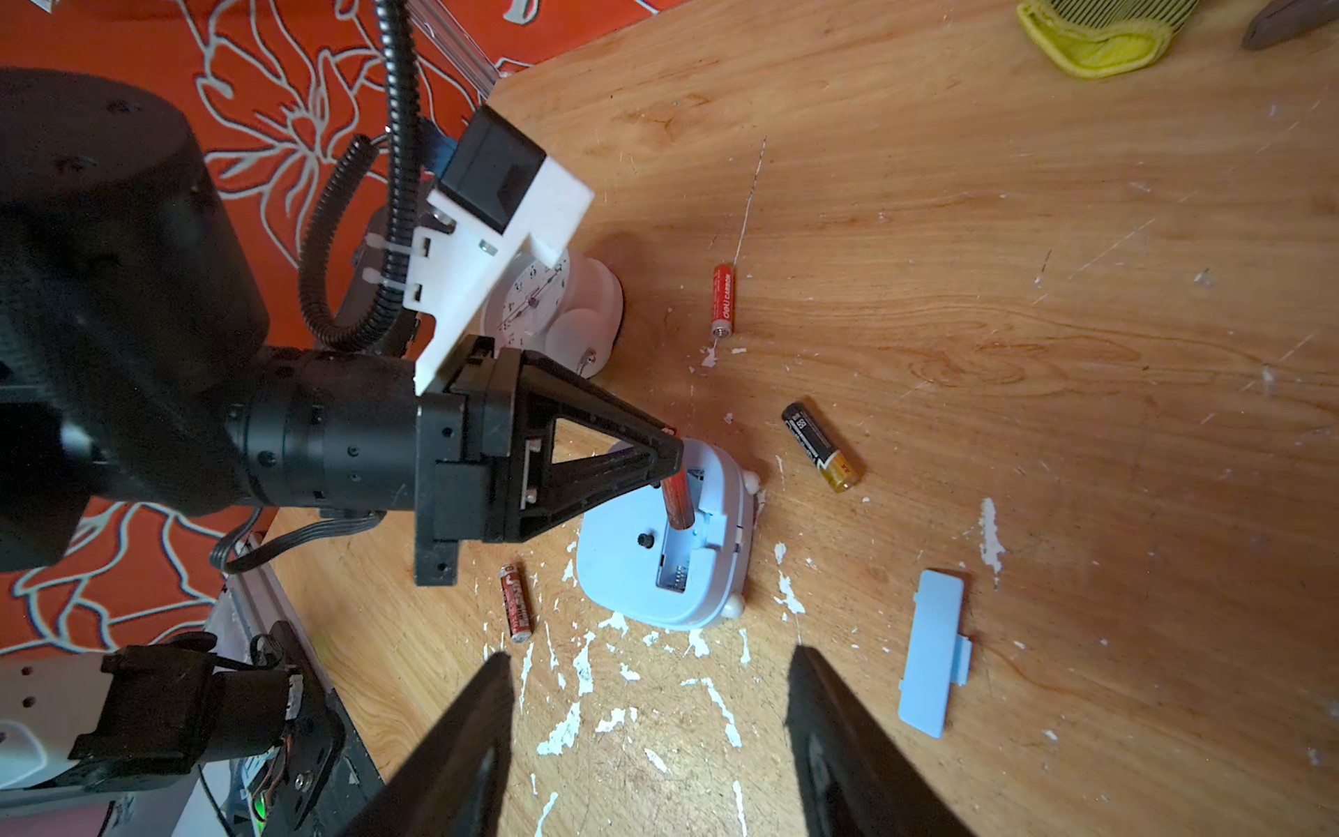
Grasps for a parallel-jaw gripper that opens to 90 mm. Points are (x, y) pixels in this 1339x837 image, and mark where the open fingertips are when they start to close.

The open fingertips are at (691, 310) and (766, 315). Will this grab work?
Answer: Yes

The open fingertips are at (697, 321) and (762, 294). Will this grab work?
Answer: Yes

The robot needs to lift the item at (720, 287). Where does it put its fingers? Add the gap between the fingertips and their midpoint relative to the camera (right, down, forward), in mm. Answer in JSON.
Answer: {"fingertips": [[705, 310], [751, 299]], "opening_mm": 34, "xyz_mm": [49, -65, 315]}

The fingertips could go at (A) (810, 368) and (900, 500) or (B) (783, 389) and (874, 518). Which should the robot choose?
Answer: B

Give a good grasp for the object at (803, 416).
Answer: [[793, 471], [849, 428]]

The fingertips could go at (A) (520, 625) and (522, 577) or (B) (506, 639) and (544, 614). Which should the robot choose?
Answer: B

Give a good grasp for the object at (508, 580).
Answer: [[514, 545], [526, 670]]

